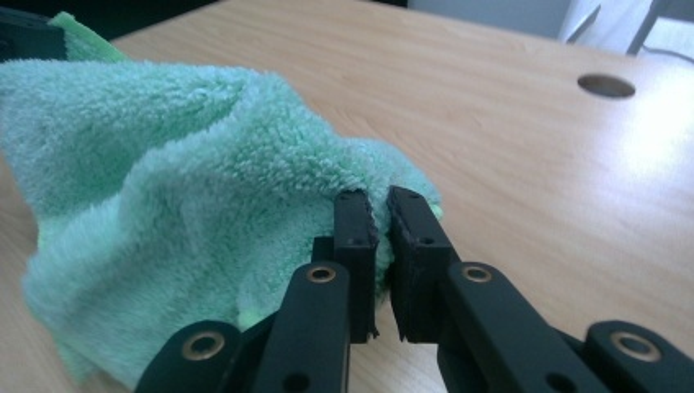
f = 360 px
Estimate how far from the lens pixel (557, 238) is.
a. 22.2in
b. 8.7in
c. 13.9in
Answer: b
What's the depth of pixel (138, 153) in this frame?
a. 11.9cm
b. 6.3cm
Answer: a
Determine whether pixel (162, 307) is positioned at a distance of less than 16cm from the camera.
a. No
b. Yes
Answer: b
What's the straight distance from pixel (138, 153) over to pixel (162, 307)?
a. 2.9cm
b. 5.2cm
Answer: b
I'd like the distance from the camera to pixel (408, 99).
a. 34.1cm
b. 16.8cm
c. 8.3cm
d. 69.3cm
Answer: a
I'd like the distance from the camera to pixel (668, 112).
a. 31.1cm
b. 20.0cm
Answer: a
